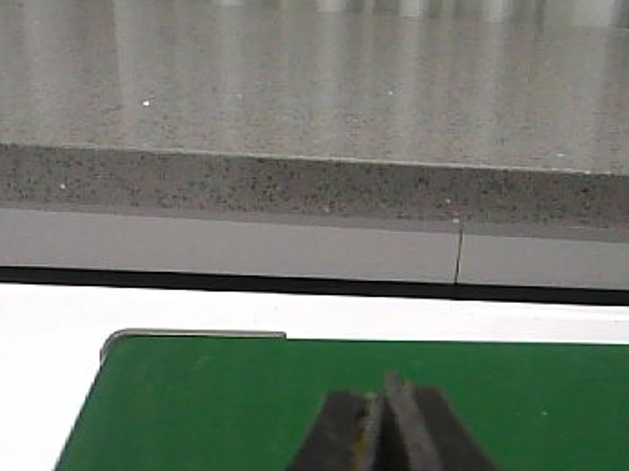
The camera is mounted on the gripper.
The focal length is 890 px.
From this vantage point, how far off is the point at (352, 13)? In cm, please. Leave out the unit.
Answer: 112.4
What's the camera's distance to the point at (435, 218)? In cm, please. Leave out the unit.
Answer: 58.0
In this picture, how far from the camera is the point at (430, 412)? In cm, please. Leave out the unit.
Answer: 11.1
